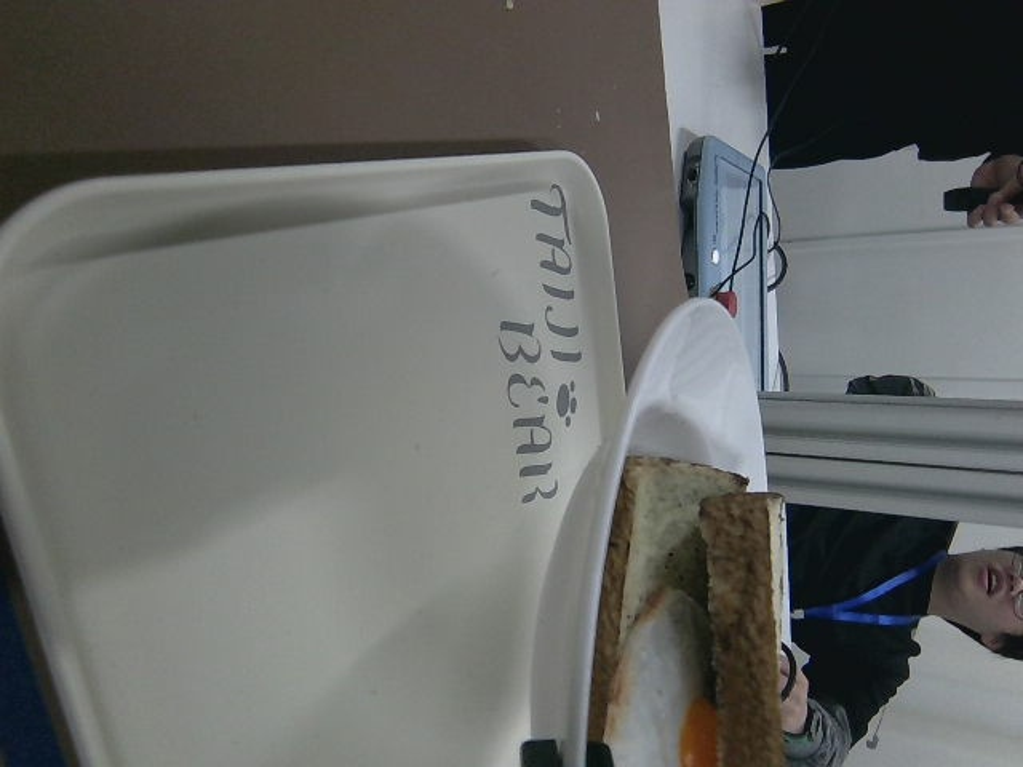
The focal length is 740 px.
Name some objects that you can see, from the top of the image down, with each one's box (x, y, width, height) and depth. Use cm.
1. grey electronic device: [679, 136, 91, 254]; 78.8 cm
2. white tray: [0, 153, 623, 614]; 20.4 cm
3. toast slice: [588, 457, 160, 284]; 19.7 cm
4. toast slice: [700, 494, 85, 273]; 19.9 cm
5. blue lanyard: [791, 551, 157, 75]; 149.3 cm
6. fried egg: [604, 590, 112, 177]; 18.8 cm

